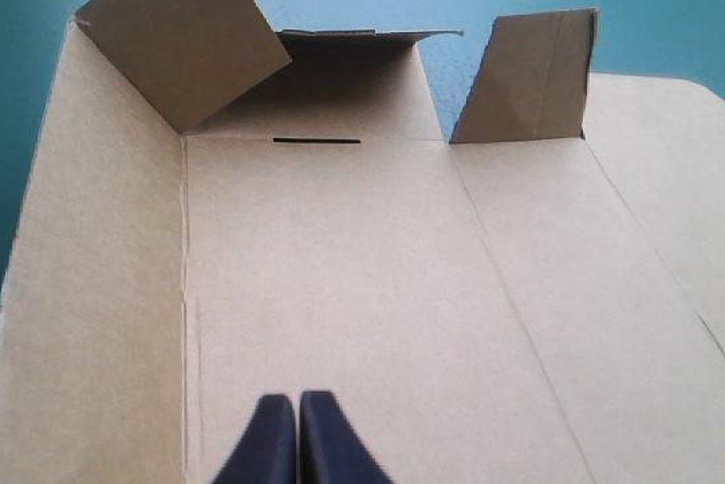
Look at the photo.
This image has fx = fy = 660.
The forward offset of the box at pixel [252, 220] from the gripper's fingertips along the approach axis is 0.274 meters.
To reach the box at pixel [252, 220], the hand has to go left.
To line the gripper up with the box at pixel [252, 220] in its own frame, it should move 0.022 meters to the left and 0.040 meters down.
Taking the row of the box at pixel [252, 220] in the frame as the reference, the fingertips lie below it.
